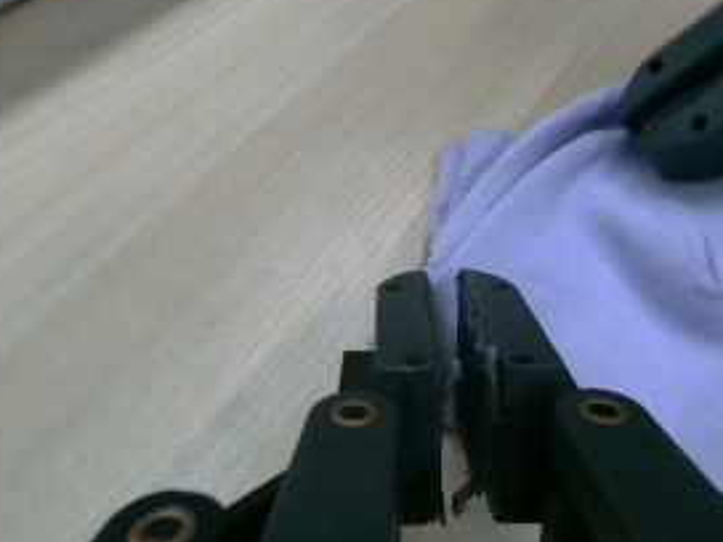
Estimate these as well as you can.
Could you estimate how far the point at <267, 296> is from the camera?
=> Looks like 0.124 m.
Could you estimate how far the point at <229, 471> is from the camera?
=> Looks like 0.106 m.
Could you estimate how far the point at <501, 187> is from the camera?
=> Looks like 0.119 m.
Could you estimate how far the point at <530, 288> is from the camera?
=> Looks like 0.106 m.
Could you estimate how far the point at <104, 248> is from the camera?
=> Looks like 0.128 m.
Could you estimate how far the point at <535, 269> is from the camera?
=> Looks like 0.108 m.
